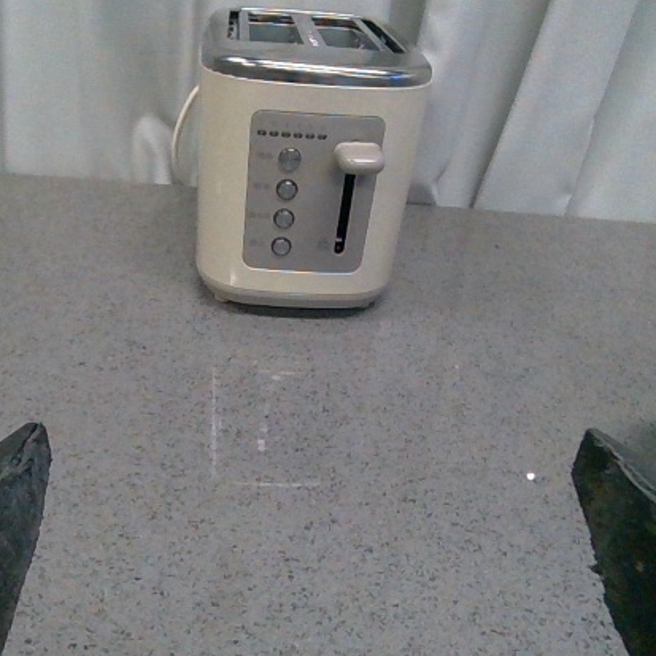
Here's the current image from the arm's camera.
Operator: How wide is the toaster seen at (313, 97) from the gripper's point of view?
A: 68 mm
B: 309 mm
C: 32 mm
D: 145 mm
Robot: D
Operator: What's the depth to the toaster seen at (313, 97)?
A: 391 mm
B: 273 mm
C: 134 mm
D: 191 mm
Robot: A
